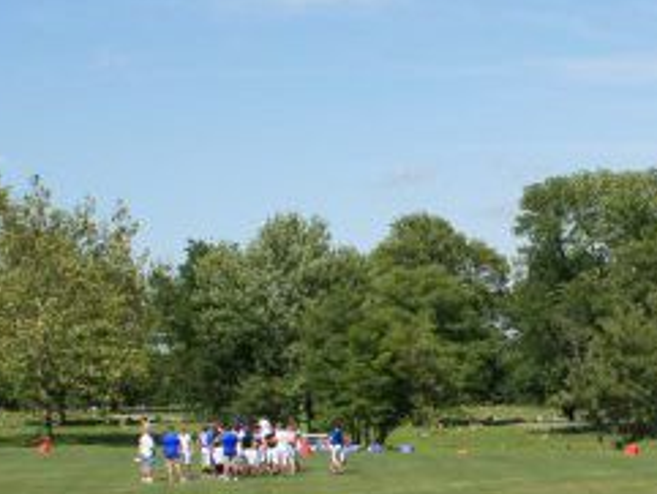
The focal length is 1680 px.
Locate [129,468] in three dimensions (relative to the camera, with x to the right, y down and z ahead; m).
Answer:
(-6.59, 7.43, 58.46)

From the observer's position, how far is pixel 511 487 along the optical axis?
45664 millimetres

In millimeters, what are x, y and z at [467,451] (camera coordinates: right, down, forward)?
(5731, 8402, 69102)

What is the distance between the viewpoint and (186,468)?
58833 millimetres

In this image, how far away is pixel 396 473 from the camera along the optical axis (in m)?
51.9

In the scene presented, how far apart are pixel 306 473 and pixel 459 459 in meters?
7.81

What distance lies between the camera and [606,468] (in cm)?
5270

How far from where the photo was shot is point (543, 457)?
60.7 metres

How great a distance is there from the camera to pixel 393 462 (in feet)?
192

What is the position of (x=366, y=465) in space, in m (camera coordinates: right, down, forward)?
(1.33, 7.30, 56.88)

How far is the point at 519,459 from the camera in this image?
5854 centimetres

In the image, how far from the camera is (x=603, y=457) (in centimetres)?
5987

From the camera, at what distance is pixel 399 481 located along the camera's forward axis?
159 ft
